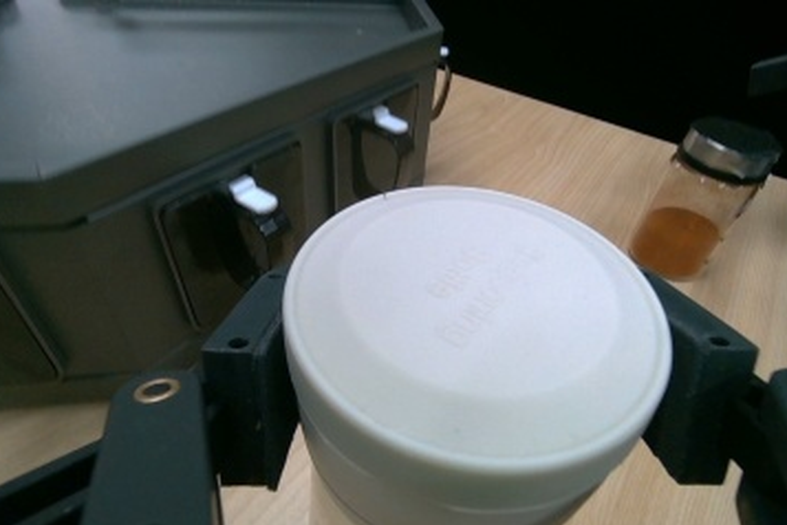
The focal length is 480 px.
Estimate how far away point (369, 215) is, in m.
0.090
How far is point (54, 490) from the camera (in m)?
0.063
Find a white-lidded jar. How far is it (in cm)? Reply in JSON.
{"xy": [475, 351], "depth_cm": 6.8}
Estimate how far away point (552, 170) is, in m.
0.474
